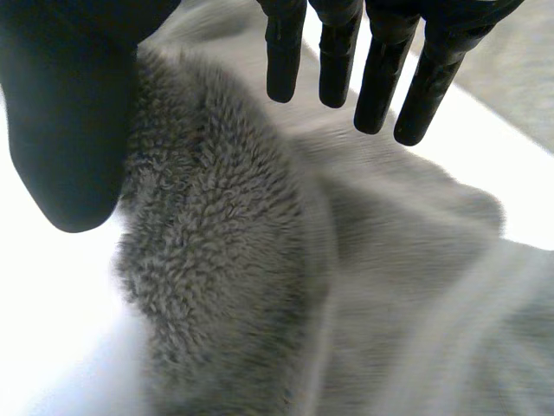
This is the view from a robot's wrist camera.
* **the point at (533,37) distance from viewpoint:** 53.1 cm
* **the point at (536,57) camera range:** 53.5 cm
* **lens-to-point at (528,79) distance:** 55.0 cm
